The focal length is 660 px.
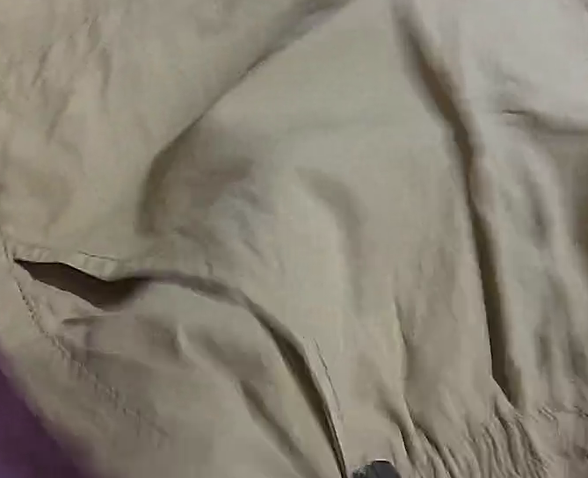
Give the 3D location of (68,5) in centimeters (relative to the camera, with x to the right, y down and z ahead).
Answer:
(-8.7, -9.3, 23.5)

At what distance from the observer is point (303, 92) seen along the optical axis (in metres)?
0.21

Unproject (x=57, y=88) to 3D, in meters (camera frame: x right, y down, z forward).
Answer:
(-0.081, -0.054, 0.212)

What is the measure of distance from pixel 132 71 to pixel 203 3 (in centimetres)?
5.5

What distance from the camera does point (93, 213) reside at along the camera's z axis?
7.72 inches

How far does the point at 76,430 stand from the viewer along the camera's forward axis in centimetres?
13.0

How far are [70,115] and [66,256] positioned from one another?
0.181 ft

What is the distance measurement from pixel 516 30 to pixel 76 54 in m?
0.23

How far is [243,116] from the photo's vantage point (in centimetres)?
20.6

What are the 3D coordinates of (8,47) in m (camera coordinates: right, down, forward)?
(-0.102, -0.072, 0.215)

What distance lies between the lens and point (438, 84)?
242 mm

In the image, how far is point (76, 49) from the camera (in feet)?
0.74

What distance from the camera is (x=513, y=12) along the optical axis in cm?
33.7

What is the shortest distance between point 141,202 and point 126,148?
0.073 ft

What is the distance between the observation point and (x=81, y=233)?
19.1cm

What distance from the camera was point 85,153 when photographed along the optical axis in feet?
0.67
